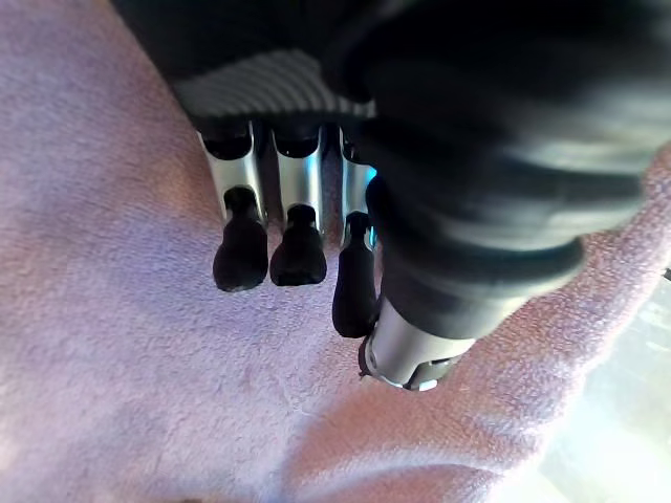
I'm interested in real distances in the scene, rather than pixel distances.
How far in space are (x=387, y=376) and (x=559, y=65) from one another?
0.094 meters

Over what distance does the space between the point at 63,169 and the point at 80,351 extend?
0.259 ft

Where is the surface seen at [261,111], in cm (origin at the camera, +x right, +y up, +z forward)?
(-2.2, 4.1, 8.2)

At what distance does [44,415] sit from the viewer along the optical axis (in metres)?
0.142

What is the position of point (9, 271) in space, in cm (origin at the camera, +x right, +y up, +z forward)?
(-13.3, -0.2, 12.3)

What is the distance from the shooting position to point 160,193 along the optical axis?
0.425 feet

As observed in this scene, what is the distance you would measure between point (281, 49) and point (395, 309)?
2.54 inches

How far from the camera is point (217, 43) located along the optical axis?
0.216 feet

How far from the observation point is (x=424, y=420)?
0.178 meters

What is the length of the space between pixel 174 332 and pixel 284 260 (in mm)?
73

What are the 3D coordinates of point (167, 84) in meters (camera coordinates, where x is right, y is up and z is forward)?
(-0.045, 0.046, 0.078)

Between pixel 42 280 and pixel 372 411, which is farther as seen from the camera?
pixel 372 411

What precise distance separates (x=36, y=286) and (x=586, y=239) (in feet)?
0.807

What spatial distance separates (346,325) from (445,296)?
2.11 inches

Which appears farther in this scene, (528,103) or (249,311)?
(249,311)

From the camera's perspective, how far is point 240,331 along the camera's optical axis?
0.498 ft

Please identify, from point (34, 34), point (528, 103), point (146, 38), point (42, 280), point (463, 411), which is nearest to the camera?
point (528, 103)

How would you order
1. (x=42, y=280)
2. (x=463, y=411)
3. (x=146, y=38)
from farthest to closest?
(x=463, y=411) → (x=42, y=280) → (x=146, y=38)

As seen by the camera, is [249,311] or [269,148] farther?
[249,311]

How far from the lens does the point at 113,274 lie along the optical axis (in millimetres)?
133

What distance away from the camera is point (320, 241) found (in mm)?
123

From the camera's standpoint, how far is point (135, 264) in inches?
5.26

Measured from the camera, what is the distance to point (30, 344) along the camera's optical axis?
0.435 feet
